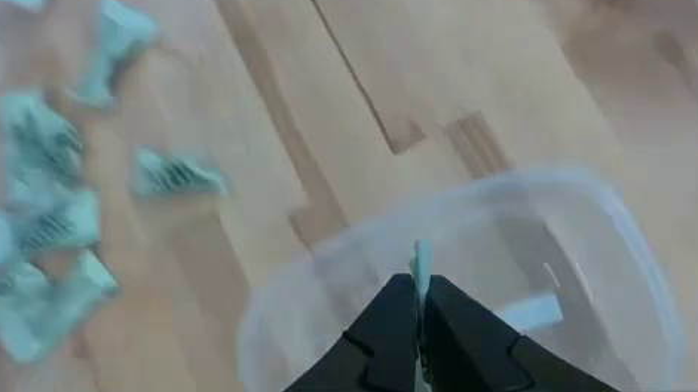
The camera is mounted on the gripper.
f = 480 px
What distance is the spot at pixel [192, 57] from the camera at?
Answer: The depth is 25.2 cm.
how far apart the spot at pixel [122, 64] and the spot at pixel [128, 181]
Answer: Around 6.1 cm.
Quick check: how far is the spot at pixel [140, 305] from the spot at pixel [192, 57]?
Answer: My estimate is 12.5 cm.
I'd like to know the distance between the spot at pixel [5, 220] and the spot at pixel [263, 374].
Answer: Straight line: 15.7 cm.
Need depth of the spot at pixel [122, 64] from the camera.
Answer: Around 25.8 cm.
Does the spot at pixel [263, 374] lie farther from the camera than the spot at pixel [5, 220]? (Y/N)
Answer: N
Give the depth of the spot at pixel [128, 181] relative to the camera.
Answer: About 24.9 cm from the camera.
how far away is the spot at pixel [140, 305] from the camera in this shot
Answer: 23.6 cm, roughly.
